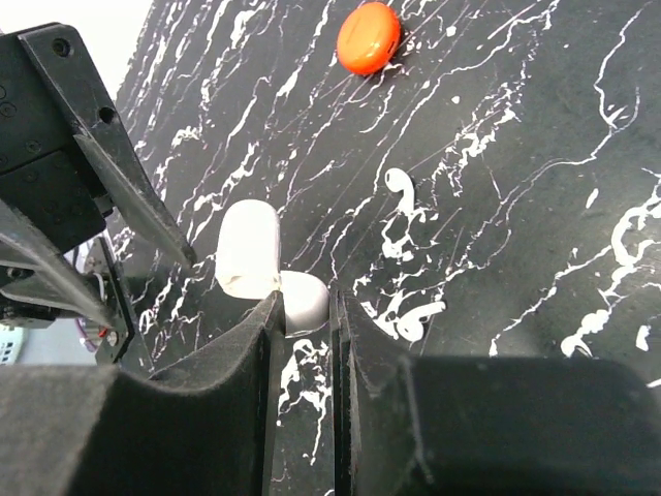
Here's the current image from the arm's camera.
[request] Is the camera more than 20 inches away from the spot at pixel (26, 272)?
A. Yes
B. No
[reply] B
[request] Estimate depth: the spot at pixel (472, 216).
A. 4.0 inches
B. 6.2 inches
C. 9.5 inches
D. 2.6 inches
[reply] C
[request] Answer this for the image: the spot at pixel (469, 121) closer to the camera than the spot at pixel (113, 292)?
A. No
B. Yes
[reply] B
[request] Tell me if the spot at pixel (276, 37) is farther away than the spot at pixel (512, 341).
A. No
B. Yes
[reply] B
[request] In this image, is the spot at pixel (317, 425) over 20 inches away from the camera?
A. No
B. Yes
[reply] A
